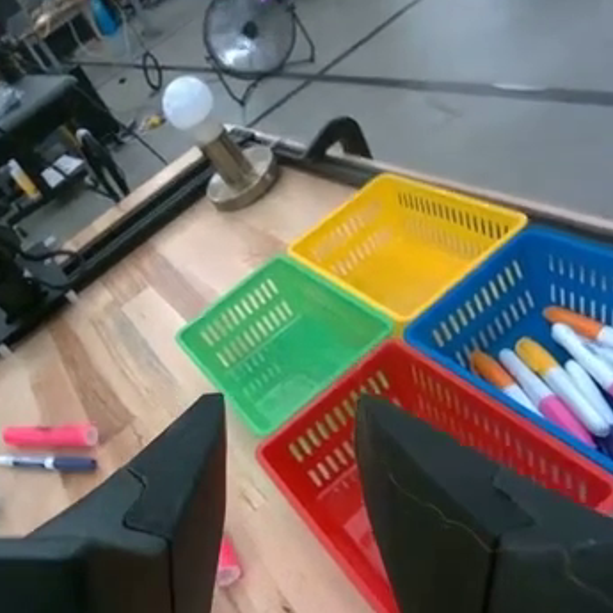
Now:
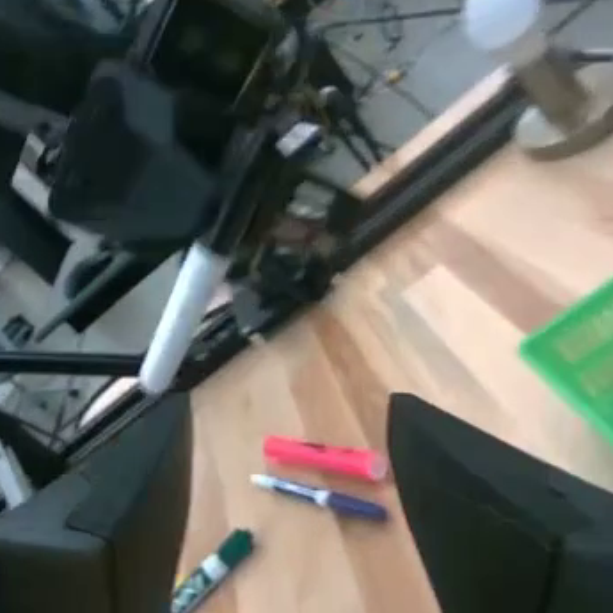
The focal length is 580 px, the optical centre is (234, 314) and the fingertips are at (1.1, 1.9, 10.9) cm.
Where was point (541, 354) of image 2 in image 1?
[190, 341]
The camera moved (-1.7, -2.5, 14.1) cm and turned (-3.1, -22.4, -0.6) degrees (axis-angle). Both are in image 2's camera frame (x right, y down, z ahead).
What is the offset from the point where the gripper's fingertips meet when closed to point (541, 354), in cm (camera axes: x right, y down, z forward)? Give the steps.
Same point in image 1: (190, 341)
Lens distortion: small
Without the rotation = (190, 341) rotated by (3.1, 22.4, 0.6) degrees = (423, 310)
Parallax in x = 423 - 541 = -118 px
Pixels from centre = 423 - 234 = 189 px
Depth = (focal length * move right - pixels from centre * move ahead) / parallax = (580 * (-1.7) - 189 * 14.1) / (-118) = (-986 - 2664.9) / (-118) = -3650.9 / (-118) = 30.9 cm
Right of the camera ~ 16.5 cm
Down from the camera ~ 2.2 cm
From the fingertips = (right, down, depth) - fingertips = (16.5, 2.2, 30.9) - (1.1, 1.9, 10.9) = (15.4, 0.3, 20.0) cm
Between the fingers? no
